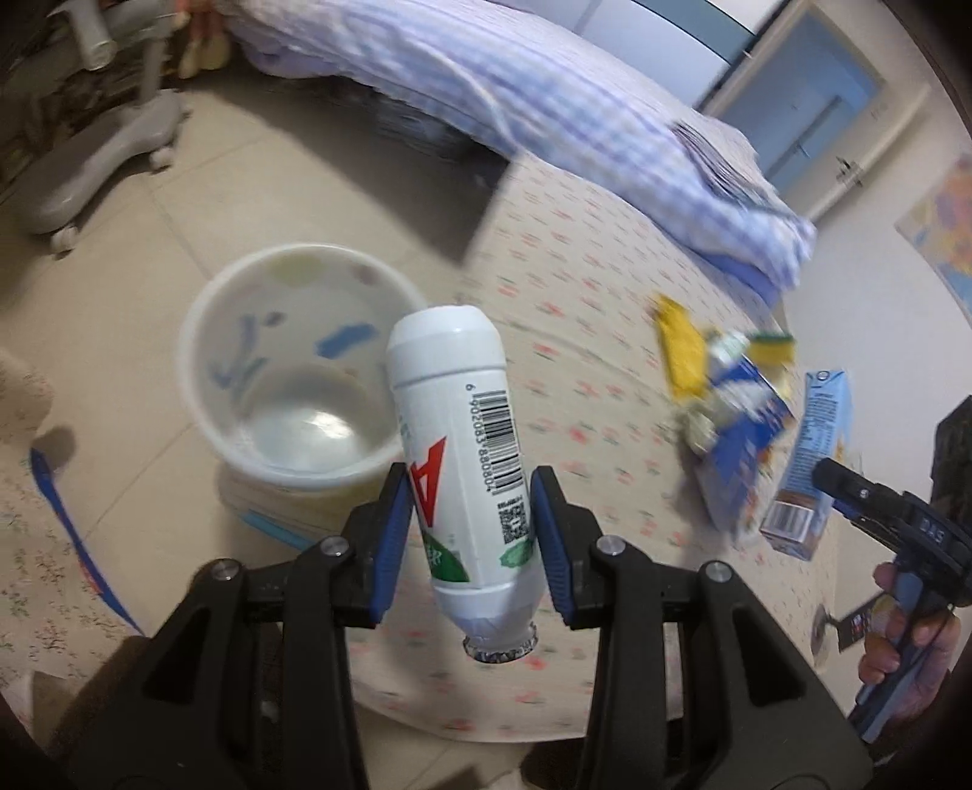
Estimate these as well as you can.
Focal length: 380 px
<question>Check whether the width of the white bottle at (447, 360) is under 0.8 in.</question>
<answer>no</answer>
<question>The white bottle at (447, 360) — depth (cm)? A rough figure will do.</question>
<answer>Looks like 10 cm.</answer>
